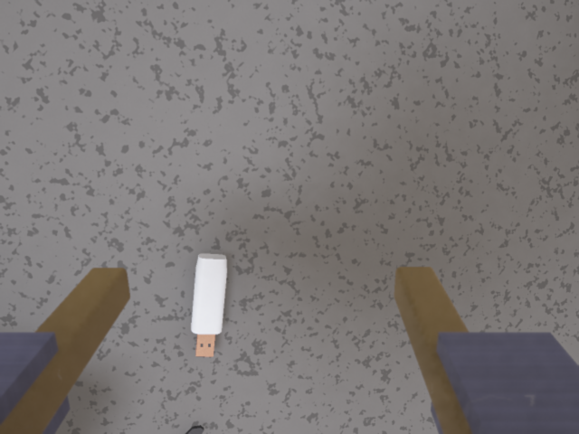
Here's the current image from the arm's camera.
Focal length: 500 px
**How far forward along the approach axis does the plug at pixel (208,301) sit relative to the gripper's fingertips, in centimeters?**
8.9 centimeters

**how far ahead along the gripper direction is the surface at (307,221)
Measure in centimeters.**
11.7 centimeters

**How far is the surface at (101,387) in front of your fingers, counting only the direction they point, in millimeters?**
81 millimeters

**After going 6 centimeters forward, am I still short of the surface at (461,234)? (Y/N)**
Y

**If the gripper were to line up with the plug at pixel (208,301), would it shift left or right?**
left

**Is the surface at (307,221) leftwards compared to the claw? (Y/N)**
N

